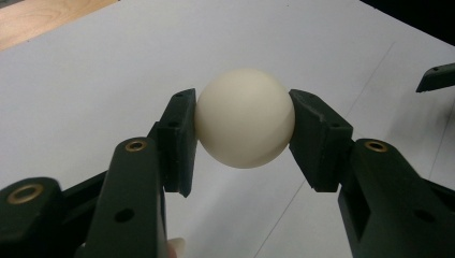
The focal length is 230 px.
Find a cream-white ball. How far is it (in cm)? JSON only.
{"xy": [245, 116], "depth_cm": 9.6}
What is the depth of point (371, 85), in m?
0.276
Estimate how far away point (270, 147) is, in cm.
9.9
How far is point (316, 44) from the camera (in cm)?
30.3
